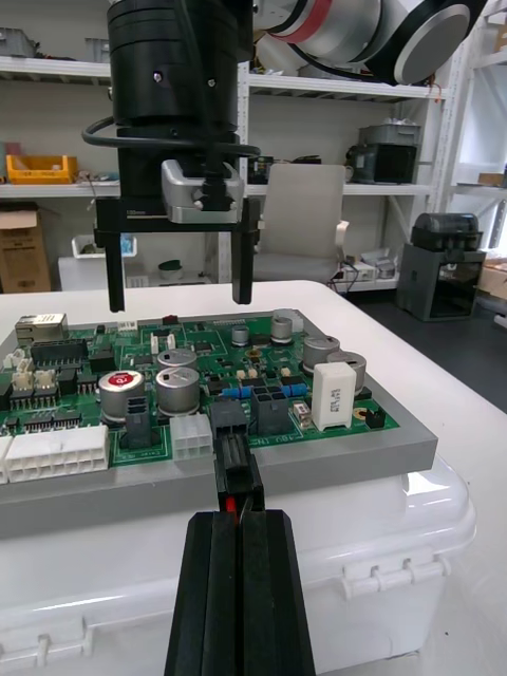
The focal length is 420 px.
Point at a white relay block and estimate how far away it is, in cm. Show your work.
Pixel: (333, 391)
Opposite edges: (332, 425), (335, 362)
Apparent size = √((335 - 332)² + (425 - 362)²) = 63 px
Real size ≈ 2.5 cm
Distance = focal length × real size / apparent size = 420 × 2.5 / 63 = 16.7 cm
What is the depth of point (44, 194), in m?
2.298
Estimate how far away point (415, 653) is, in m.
0.221
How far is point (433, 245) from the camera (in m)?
2.655
